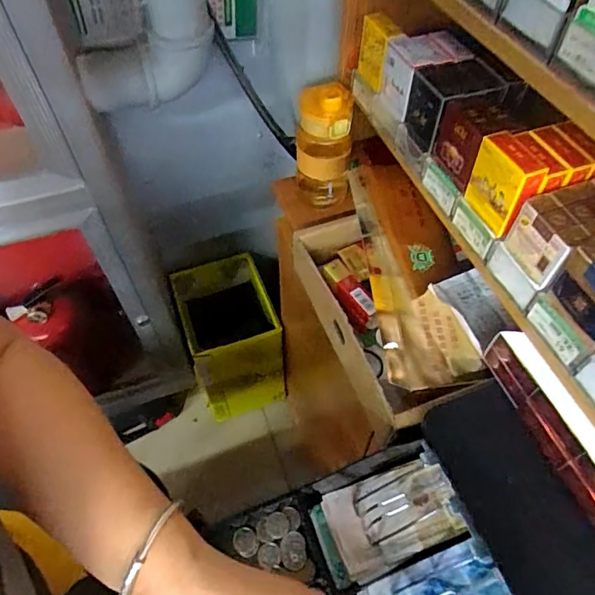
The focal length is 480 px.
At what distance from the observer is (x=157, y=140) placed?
0.92m

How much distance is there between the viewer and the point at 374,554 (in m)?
0.44

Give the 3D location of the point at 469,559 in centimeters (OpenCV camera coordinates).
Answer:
(14.7, 22.4, 41.8)

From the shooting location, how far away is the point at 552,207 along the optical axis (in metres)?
0.37

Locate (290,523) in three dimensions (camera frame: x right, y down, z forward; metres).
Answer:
(-0.006, 0.199, 0.428)

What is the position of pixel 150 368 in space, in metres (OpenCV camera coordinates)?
(-0.347, 0.168, 1.125)

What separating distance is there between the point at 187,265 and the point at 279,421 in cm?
50.7

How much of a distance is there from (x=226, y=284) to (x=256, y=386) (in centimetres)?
29.3

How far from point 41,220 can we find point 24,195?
0.04 metres

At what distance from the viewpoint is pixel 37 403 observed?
0.999 feet

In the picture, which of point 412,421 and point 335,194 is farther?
point 335,194

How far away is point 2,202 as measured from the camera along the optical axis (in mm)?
620

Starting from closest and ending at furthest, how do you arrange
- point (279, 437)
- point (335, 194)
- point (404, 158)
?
point (404, 158), point (335, 194), point (279, 437)

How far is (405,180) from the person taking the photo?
0.58 metres

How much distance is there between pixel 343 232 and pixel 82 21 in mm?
494

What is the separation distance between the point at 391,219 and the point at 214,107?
46.7 centimetres

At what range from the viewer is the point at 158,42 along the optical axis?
621mm

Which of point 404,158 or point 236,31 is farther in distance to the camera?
point 236,31

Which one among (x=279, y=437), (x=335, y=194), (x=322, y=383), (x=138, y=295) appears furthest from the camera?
(x=279, y=437)

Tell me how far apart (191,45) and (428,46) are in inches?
12.26

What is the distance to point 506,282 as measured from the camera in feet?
1.40

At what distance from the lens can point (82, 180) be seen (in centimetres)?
61.9
